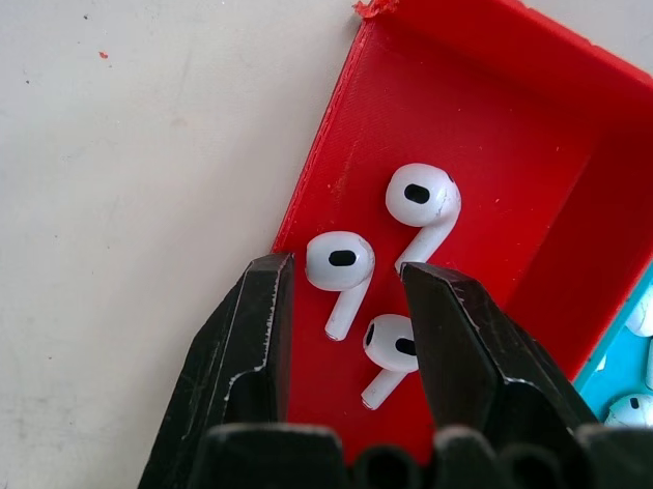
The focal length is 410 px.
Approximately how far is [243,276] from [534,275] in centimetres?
8.1

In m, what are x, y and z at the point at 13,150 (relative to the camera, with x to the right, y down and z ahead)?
(-0.074, -0.022, 0.095)

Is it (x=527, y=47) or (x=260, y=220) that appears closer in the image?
(x=527, y=47)

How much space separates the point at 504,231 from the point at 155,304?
0.098 metres

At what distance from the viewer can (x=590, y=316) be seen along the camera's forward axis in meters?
0.097

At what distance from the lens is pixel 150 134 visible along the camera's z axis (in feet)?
0.323

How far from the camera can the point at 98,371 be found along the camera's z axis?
0.372ft

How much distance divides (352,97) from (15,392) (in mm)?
122

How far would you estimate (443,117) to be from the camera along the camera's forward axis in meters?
0.101

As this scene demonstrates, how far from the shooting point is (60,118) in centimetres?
9.5

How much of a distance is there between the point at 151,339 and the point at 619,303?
0.117m

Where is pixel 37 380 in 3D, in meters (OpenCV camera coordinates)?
(-0.080, 0.038, 0.112)

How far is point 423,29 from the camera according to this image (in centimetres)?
9.0

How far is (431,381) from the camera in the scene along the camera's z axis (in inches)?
3.62

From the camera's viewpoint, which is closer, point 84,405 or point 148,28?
point 148,28

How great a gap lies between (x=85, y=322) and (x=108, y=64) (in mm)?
66

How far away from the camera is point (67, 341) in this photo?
110 millimetres

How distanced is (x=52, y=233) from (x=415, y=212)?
91 millimetres

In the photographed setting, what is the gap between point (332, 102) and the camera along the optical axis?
0.322ft

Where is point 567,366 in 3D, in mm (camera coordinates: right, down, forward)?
(58, 29, 98)
